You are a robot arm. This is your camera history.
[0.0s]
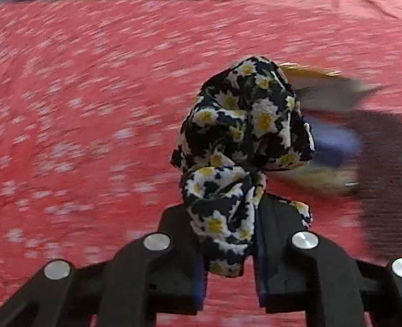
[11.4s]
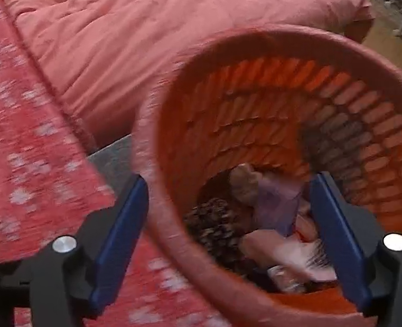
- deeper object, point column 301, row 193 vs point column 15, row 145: point column 301, row 193
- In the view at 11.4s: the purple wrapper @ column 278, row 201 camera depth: 39.0 cm
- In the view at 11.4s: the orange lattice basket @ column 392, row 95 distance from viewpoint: 27.2 cm
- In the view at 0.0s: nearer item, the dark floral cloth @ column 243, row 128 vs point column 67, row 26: the dark floral cloth @ column 243, row 128
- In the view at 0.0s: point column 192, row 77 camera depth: 31.0 cm
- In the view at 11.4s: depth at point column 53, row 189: 17.1 cm
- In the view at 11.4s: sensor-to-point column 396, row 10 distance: 162.0 cm
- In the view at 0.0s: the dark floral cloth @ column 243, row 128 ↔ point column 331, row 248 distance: 4.4 cm
